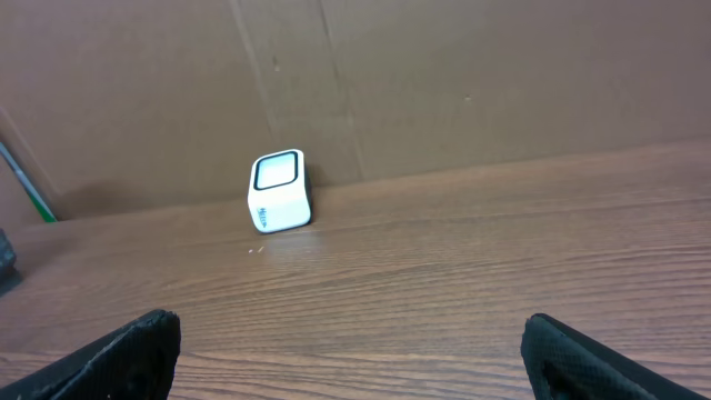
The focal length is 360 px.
Width of the scanner please. (in millimeters) Just the number.
91
